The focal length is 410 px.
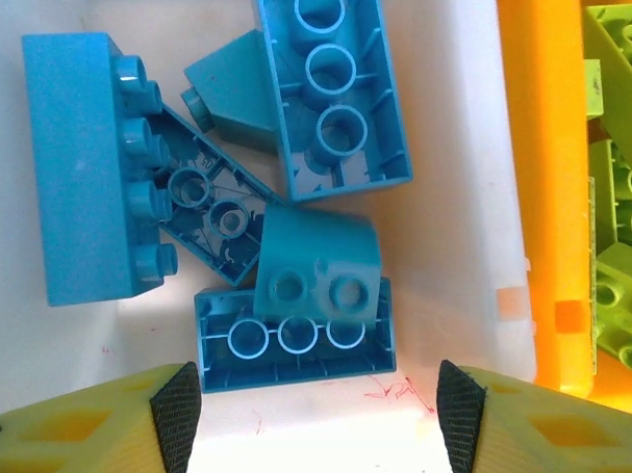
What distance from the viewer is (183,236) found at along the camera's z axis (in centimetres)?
12.9

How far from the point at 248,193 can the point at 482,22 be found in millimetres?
81

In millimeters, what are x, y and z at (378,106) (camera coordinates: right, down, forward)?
(16, -34, 105)

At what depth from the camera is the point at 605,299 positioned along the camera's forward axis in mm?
132

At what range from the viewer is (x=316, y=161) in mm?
107

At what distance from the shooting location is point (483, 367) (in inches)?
3.62

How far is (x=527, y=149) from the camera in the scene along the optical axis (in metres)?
0.09

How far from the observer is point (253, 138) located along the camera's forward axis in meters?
0.13

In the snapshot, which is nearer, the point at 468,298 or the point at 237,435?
the point at 468,298

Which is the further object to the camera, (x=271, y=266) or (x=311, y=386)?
(x=311, y=386)

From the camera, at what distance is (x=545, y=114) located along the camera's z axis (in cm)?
8.6

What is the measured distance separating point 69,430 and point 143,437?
0.01 meters

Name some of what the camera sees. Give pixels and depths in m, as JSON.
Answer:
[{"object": "white bin", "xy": [455, 196], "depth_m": 0.094}]

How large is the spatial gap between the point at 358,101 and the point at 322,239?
0.125 ft

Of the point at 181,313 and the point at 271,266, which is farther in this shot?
the point at 181,313

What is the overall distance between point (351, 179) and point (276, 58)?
0.04 metres

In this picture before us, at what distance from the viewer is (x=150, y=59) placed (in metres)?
0.15

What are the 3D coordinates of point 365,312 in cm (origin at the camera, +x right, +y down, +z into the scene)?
(1.4, 2.1, 11.4)
